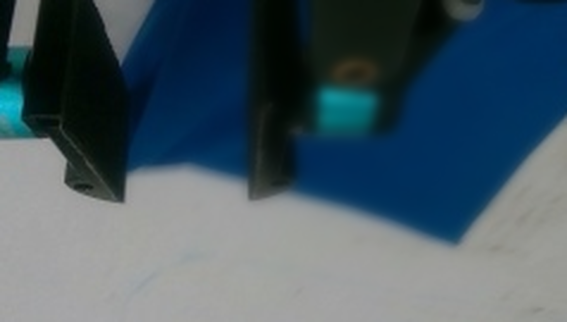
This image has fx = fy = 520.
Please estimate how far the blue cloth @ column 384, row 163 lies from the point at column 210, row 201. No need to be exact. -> The distance is about 7 centimeters.
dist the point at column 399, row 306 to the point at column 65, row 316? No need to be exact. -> roughly 17 centimeters
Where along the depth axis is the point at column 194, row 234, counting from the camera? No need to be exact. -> It's about 21 centimeters away.
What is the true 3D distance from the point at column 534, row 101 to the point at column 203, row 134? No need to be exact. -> Around 13 centimeters, point to point.
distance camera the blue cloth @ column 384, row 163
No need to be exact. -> I'd estimate 21 centimeters.
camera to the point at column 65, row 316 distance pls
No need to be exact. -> The point at column 65, row 316 sits about 22 centimeters away.
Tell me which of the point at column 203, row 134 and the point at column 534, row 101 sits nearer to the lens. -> Going with the point at column 203, row 134.
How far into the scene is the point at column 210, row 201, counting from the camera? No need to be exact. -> 20 centimeters or so.
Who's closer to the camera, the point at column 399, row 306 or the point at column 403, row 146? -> It looks like the point at column 403, row 146 is nearer.
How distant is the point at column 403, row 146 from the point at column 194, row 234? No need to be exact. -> roughly 9 centimeters
